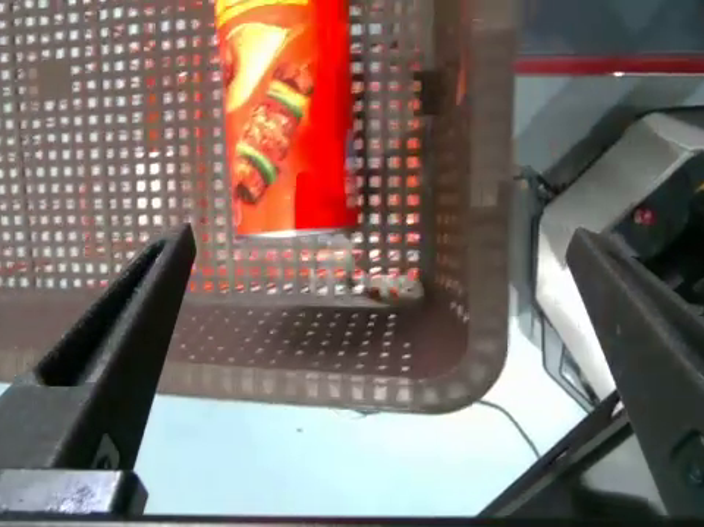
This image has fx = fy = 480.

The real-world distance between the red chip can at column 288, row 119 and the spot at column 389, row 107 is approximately 76 millimetres.
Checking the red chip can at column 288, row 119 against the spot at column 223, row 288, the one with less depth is the red chip can at column 288, row 119.
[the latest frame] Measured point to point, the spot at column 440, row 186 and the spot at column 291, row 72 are 96 millimetres apart.
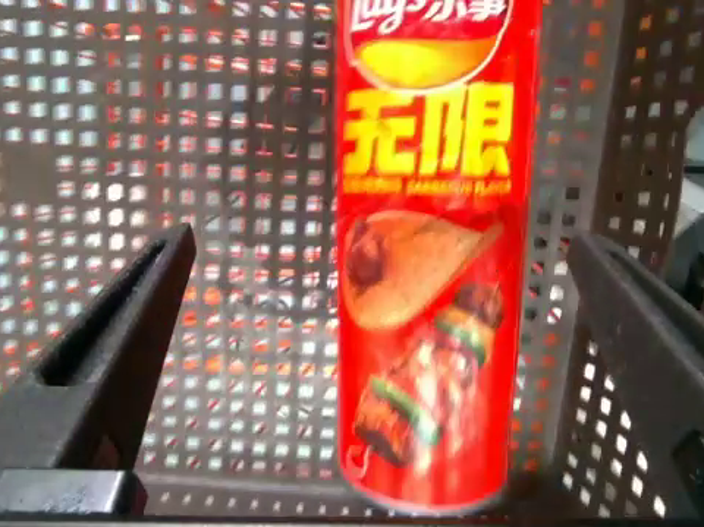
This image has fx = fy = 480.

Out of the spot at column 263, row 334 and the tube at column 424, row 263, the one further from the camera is the spot at column 263, row 334.
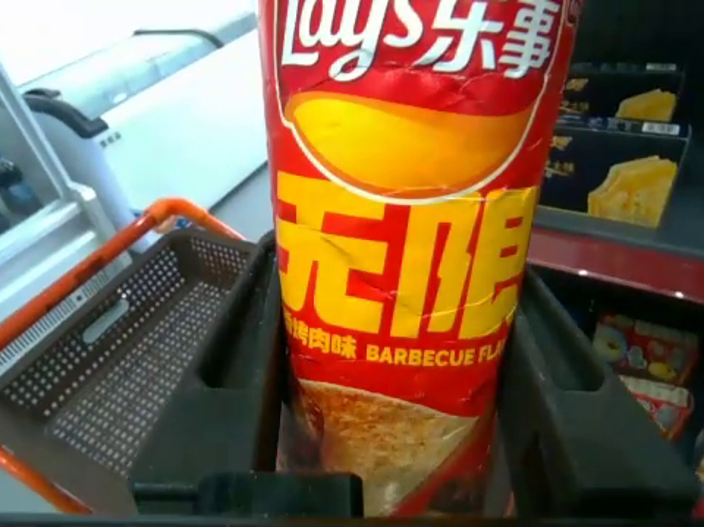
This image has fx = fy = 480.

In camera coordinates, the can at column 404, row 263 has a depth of 71 millimetres.
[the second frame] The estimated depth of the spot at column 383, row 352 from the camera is 154 millimetres.
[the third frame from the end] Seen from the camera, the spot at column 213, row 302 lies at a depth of 305 millimetres.
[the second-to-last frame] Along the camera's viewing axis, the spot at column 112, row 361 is 85 millimetres out.
